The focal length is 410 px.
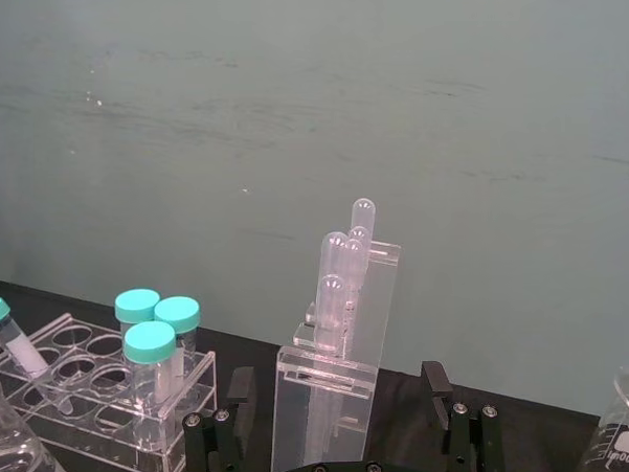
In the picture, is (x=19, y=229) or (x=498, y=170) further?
(x=19, y=229)

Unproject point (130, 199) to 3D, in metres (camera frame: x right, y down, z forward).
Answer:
(-0.402, -0.080, 0.902)

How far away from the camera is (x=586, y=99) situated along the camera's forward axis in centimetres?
60.9

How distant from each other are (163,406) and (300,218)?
21.56 inches

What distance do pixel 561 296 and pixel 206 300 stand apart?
73.5 cm

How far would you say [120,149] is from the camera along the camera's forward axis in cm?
86.2

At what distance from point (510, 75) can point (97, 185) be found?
2.754 feet

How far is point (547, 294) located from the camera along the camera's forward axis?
0.75 meters

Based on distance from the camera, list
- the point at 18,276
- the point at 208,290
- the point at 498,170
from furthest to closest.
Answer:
the point at 18,276 > the point at 208,290 > the point at 498,170

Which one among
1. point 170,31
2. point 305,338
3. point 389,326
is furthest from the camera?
point 389,326

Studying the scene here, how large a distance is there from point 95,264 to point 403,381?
33.17 inches

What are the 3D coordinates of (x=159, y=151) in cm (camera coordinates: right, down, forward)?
(-31.5, -17.3, 84.2)

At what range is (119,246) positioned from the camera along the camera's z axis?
3.146 ft

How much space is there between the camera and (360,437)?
0.20 meters

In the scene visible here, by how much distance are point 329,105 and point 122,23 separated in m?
0.42

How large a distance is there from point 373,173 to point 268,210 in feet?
0.74

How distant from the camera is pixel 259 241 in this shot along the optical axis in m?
0.86

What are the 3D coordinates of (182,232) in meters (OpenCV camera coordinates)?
(-0.287, -0.007, 0.901)

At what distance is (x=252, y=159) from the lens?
79.7 centimetres

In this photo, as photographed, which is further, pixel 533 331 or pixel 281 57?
pixel 533 331

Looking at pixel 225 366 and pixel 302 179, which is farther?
pixel 302 179

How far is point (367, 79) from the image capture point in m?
0.68

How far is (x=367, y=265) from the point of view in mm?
272
